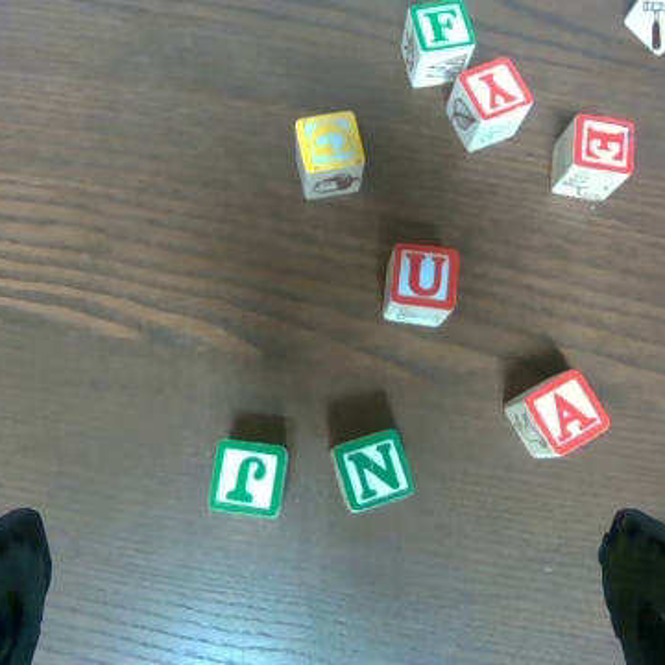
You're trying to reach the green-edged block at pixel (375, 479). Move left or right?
The green-edged block at pixel (375, 479) lies to the gripper's right.
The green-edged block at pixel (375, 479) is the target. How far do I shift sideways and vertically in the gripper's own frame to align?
To center the green-edged block at pixel (375, 479) on the tool axis, the gripper moves 24 mm right and 96 mm down.
